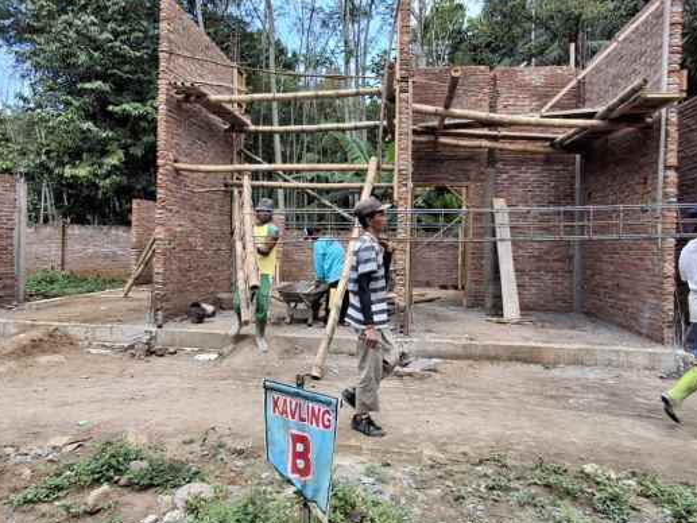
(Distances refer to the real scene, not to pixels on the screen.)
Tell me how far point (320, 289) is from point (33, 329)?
15.4ft

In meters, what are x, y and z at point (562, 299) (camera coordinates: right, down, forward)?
(4.24, 0.75, 9.29)

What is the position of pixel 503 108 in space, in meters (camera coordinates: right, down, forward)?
(3.08, -3.06, 9.22)

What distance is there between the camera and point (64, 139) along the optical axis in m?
14.6

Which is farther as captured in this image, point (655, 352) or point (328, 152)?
point (328, 152)

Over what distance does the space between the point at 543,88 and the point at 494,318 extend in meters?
4.76

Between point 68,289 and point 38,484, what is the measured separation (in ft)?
39.6

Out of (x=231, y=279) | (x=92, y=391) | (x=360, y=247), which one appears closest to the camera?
(x=360, y=247)

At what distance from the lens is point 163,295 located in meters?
7.39

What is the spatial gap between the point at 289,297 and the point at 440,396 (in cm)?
347

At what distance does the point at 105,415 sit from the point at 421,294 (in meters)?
8.94

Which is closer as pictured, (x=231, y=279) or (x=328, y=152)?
(x=231, y=279)

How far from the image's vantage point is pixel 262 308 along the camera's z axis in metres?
6.60

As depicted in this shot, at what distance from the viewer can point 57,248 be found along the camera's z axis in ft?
52.7

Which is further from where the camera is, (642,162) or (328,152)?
(328,152)

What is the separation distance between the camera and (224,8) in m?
18.2

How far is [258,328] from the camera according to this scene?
667cm

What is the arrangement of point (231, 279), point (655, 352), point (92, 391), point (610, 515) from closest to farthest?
point (610, 515) < point (92, 391) < point (655, 352) < point (231, 279)

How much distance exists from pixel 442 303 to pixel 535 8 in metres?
12.5

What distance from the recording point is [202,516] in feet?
8.29

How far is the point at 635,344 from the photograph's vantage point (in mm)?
6468

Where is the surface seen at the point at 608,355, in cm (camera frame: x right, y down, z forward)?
(341, 122, 618)

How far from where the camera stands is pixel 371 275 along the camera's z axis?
3.68 m
